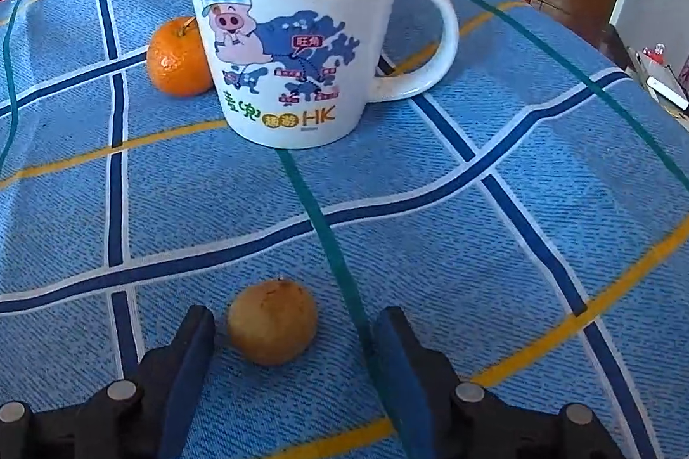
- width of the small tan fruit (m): 0.027
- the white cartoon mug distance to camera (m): 0.130
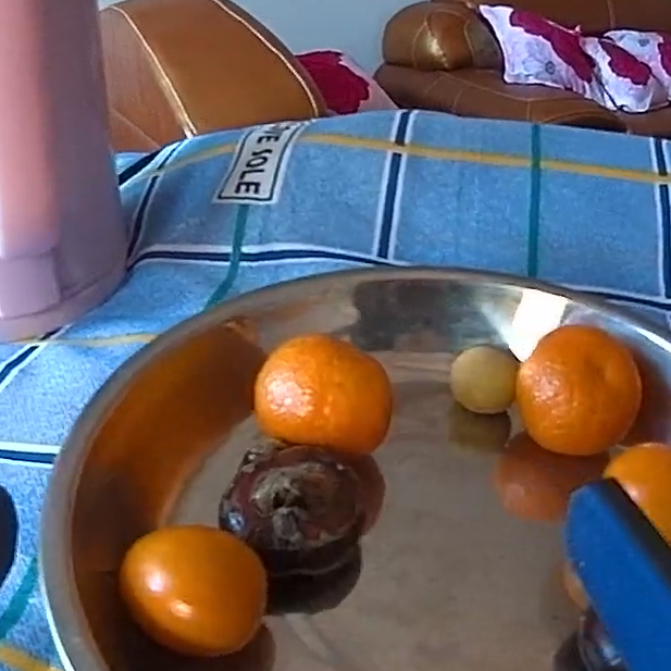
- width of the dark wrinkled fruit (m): 0.042
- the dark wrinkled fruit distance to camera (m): 0.182
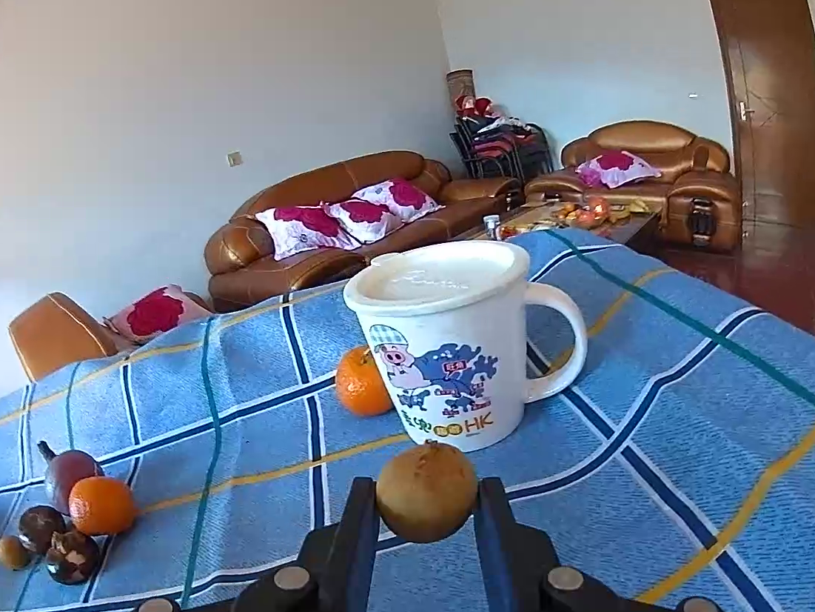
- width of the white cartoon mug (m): 0.104
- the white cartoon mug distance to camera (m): 0.214
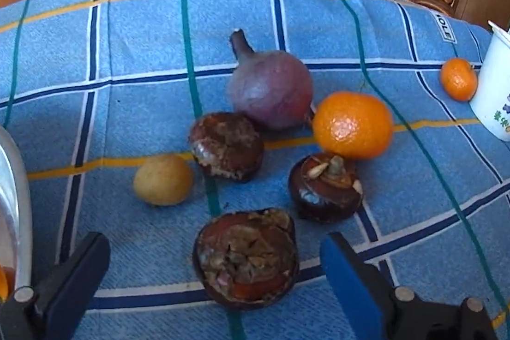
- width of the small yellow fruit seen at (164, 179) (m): 0.030
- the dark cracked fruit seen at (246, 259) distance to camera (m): 0.098
